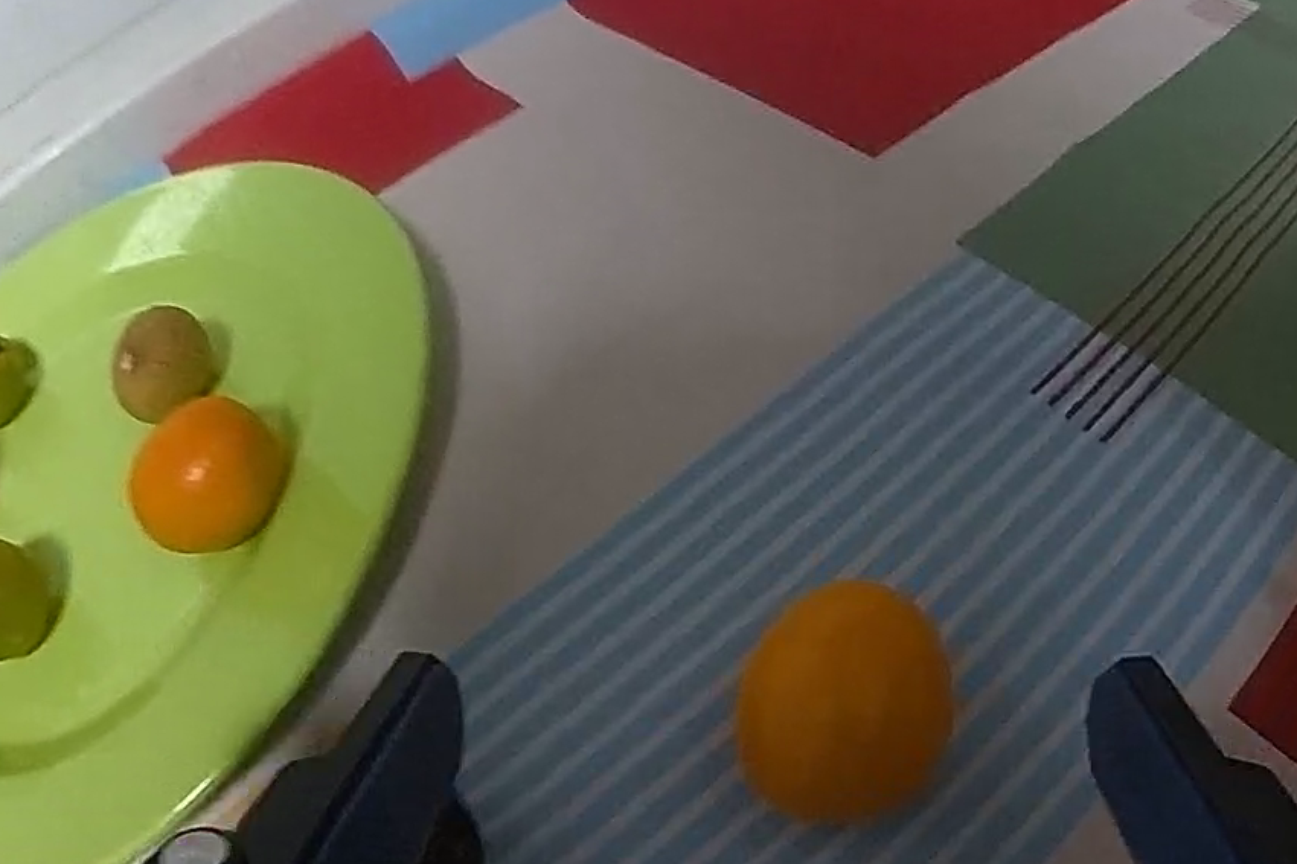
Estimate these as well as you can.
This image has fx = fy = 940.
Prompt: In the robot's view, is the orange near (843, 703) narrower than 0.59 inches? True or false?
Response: False

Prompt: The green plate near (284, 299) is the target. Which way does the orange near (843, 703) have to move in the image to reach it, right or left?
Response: left

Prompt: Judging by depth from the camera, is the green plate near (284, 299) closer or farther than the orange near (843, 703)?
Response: farther

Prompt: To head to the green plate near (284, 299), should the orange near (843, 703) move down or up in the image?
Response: up

